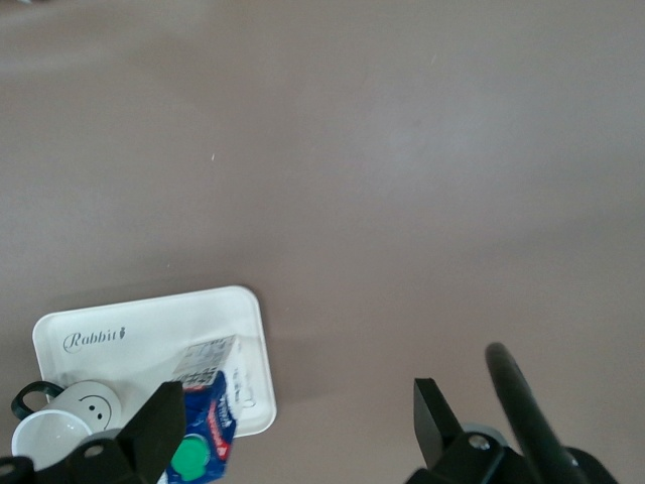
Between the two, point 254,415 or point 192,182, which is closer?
point 192,182

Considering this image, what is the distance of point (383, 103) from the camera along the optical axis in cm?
52.9

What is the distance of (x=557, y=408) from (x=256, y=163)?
1.930ft

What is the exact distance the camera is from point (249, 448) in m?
0.576

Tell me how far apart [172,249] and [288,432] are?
316 millimetres

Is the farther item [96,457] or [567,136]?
[567,136]

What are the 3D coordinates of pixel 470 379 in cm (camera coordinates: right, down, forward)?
(21.9, 20.5, 58.5)

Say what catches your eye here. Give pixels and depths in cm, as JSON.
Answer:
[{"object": "cup", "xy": [60, 422], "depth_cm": 49.4}, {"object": "milk", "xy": [202, 429], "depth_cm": 37.0}, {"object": "tray", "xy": [131, 333], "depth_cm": 53.9}]

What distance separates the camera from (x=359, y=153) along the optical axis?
0.535 meters

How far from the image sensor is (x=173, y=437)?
13.7 cm

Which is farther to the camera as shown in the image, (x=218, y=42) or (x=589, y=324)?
(x=589, y=324)

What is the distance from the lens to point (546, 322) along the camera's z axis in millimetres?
583

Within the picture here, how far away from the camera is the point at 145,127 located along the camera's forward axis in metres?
0.513

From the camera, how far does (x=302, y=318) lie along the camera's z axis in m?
0.557

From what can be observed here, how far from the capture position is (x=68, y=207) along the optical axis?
51.8cm

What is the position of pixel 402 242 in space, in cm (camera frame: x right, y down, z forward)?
(11.0, -0.2, 55.4)

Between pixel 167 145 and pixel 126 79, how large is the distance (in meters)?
0.098

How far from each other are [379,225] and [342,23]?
0.273 meters
